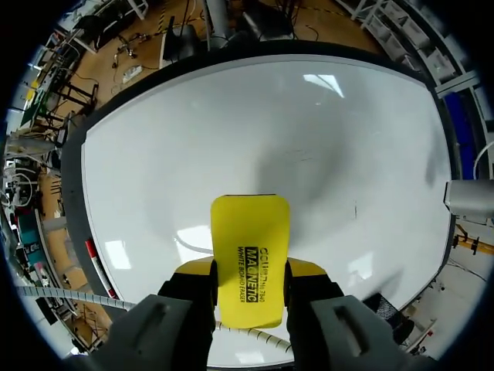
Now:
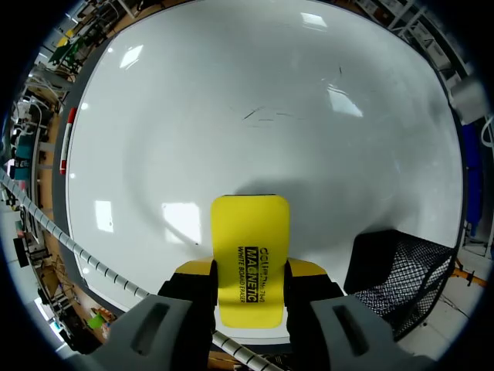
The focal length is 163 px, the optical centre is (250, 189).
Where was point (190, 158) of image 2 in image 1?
hidden
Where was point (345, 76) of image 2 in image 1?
[358, 214]
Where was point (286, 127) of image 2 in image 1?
hidden
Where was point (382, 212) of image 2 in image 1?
[370, 290]
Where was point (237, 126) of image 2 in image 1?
hidden
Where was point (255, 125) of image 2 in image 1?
hidden
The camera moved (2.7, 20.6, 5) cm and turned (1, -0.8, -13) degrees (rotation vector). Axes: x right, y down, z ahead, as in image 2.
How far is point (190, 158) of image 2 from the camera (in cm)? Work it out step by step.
Same point in image 1: hidden, so can't triangulate
Depth by eye ≈ 14.1 cm
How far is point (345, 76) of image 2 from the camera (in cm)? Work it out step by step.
Same point in image 1: (358, 214)
Lens distortion: too large to triangulate
Depth by eye ≈ 13.4 cm
